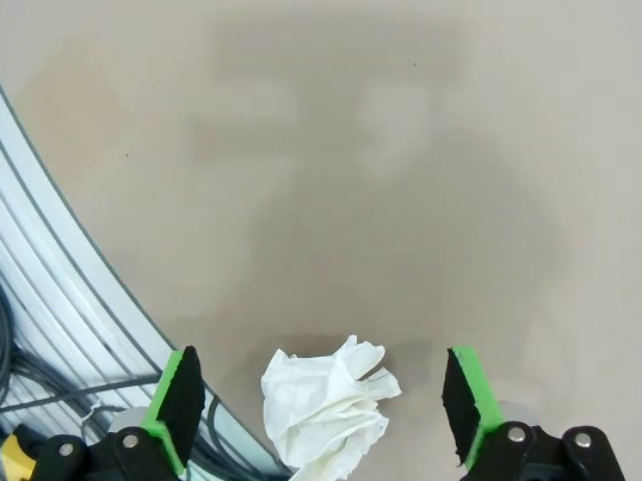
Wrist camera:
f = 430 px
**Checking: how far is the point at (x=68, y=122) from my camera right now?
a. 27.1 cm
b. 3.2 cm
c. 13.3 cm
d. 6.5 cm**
c. 13.3 cm

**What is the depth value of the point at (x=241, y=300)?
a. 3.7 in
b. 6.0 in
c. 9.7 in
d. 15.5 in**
b. 6.0 in

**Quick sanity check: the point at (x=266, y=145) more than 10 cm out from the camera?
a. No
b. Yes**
b. Yes

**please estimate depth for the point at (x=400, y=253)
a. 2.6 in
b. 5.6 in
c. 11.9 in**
b. 5.6 in

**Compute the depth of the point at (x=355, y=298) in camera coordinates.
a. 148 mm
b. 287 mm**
a. 148 mm

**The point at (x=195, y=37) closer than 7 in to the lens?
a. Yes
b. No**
a. Yes

